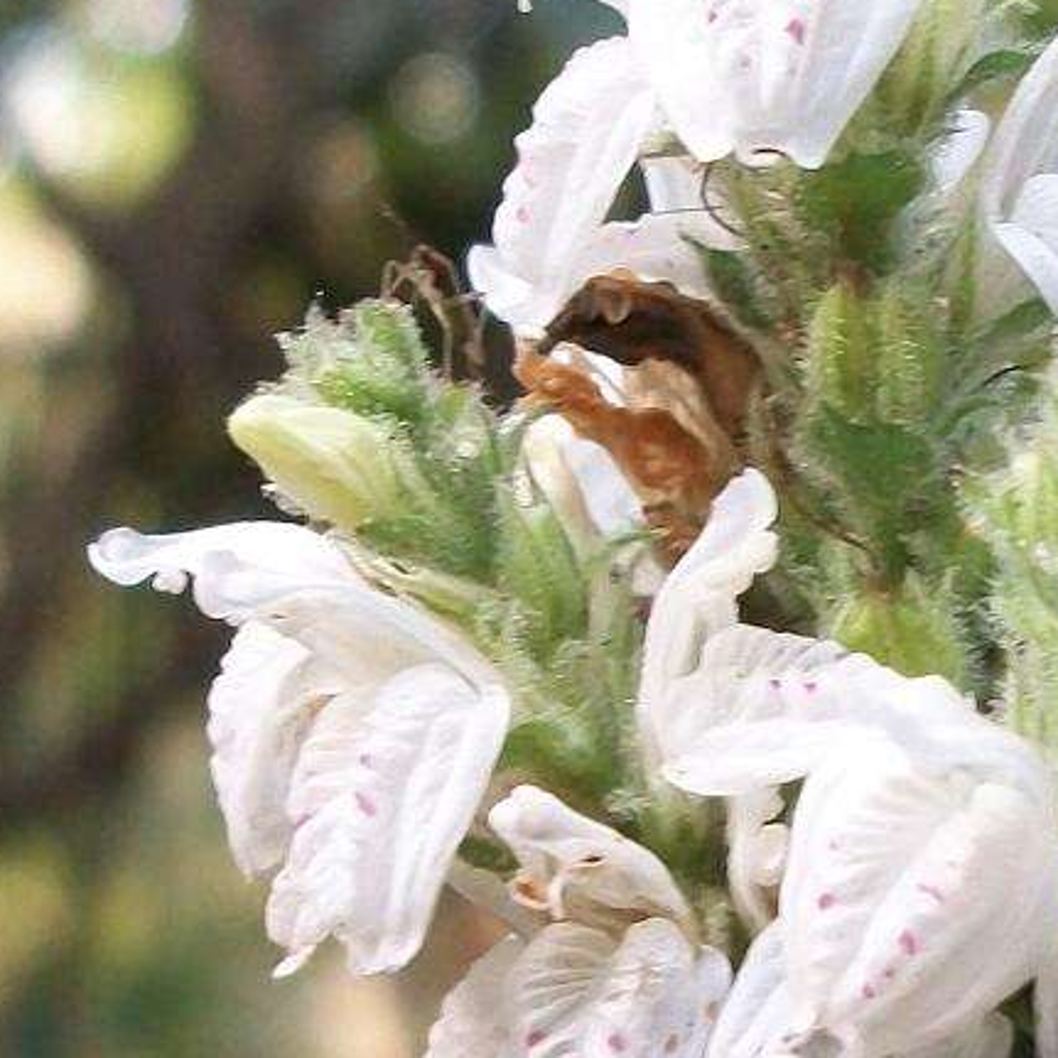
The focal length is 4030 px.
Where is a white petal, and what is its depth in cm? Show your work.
Position in the image: (821, 715)
Opposite edges: (673, 705), (1037, 754)
Size in pixels = sqrt((1037 - 673)^2 + (754 - 705)^2) = 367 px
Real size ≈ 1.0 cm
Distance = focal length * real size / size in pixels = 4030 * 1.0 / 367 = 11.0 cm
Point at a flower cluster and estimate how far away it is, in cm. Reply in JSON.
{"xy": [818, 563], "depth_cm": 12.9}
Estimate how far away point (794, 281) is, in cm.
13.0
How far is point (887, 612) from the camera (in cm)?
12.2
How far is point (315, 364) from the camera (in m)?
0.128
